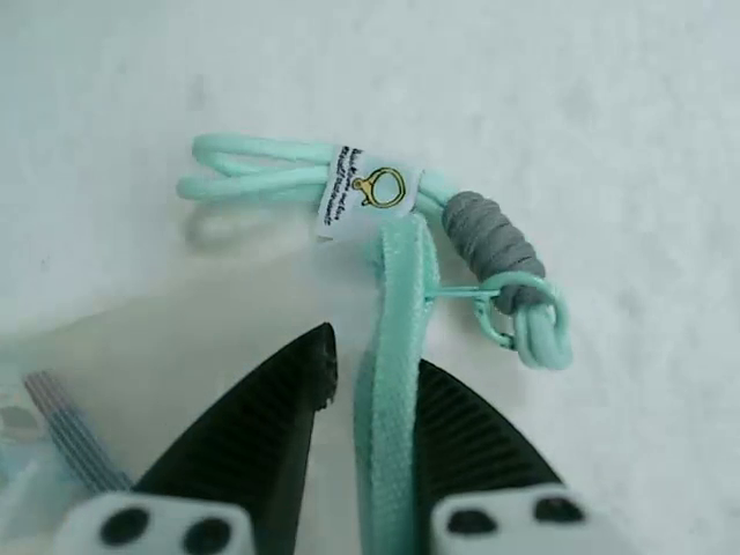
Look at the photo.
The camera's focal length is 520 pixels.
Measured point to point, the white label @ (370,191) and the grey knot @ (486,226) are 4 centimeters apart.
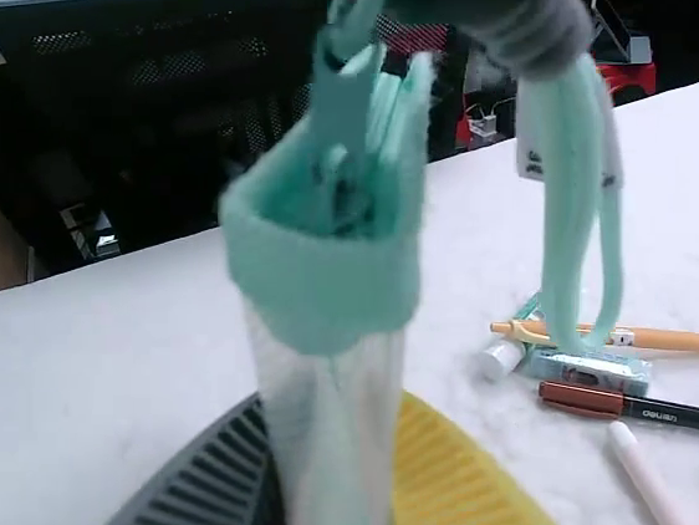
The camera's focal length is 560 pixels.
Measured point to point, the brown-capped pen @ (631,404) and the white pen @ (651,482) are 4 centimeters apart.
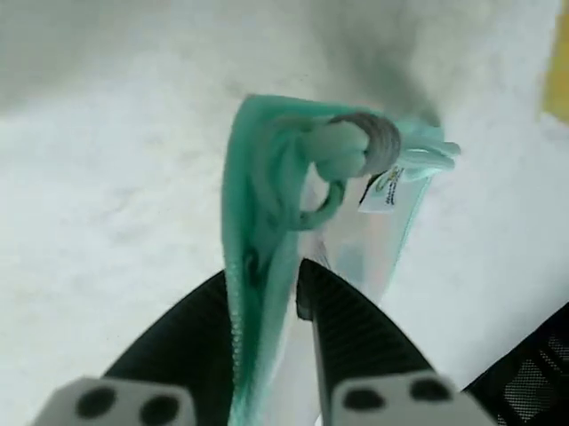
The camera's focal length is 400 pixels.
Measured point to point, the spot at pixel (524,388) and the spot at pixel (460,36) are 49 centimeters apart.
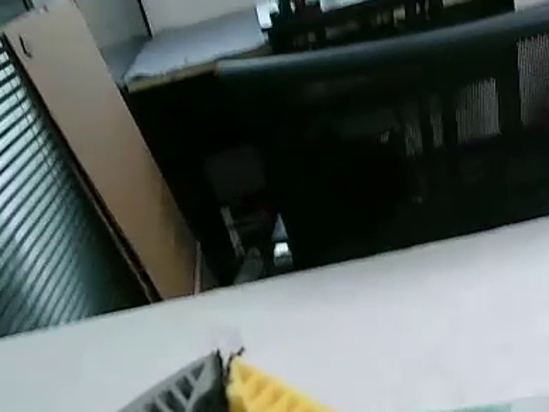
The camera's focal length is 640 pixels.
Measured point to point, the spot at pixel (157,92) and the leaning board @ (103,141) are 39 centimeters apart.
